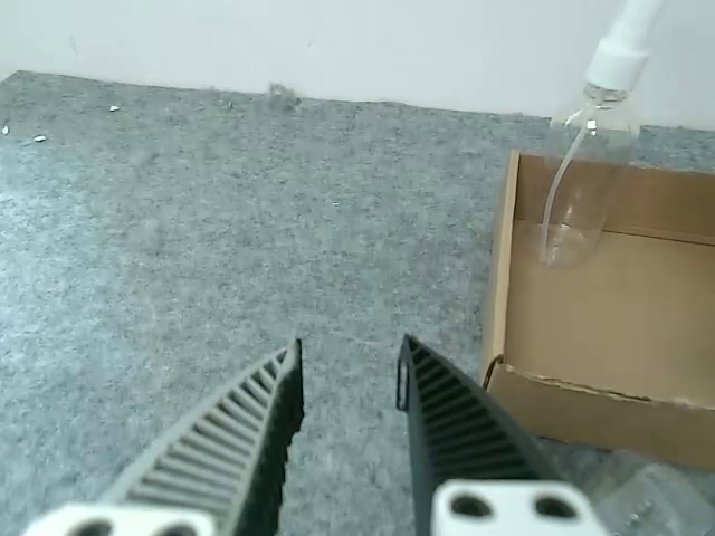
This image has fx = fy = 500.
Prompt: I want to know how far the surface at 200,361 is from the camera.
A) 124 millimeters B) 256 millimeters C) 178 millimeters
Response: B) 256 millimeters

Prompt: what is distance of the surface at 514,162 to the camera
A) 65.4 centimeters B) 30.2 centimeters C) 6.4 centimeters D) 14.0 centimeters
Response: B) 30.2 centimeters

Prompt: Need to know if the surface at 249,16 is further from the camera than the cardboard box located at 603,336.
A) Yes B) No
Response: A) Yes

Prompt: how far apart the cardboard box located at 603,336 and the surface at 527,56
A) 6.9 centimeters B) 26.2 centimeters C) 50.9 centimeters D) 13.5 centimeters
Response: B) 26.2 centimeters

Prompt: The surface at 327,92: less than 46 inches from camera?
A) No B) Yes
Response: B) Yes

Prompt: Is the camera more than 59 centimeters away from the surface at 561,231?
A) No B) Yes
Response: A) No

